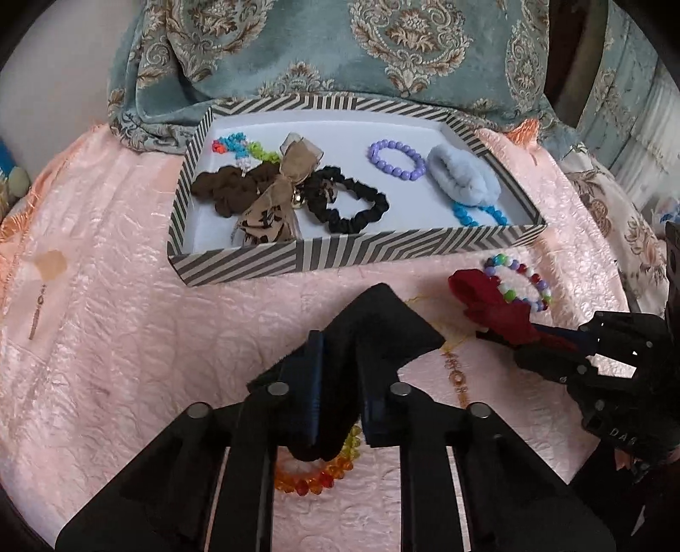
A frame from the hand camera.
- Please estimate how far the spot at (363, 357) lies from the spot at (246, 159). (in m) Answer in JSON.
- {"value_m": 0.222}
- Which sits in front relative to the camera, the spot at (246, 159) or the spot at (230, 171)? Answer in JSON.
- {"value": "spot at (230, 171)"}
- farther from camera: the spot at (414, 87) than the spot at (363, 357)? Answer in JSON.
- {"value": true}
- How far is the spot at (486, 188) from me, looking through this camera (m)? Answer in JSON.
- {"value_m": 0.207}
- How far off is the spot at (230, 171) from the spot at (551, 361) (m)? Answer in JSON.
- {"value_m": 0.268}
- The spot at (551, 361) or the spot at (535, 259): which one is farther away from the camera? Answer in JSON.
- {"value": "spot at (535, 259)"}
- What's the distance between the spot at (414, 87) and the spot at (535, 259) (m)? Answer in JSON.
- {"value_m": 0.314}
